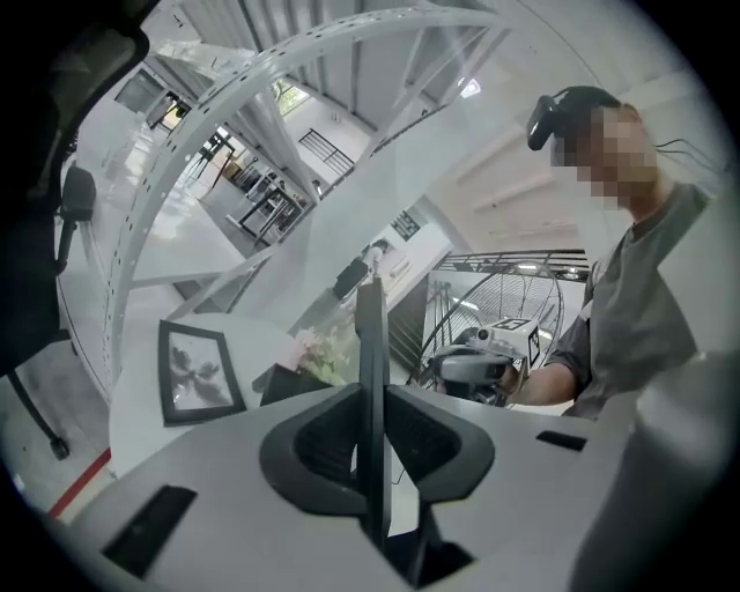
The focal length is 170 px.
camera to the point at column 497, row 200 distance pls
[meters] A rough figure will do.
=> Looks like 3.97 meters.
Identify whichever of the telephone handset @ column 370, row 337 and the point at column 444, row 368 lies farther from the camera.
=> Probably the point at column 444, row 368.
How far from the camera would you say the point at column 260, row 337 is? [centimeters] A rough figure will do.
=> About 35 centimeters from the camera.
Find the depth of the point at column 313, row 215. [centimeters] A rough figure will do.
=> Approximately 54 centimeters.
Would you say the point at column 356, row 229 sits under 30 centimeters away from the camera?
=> Nope
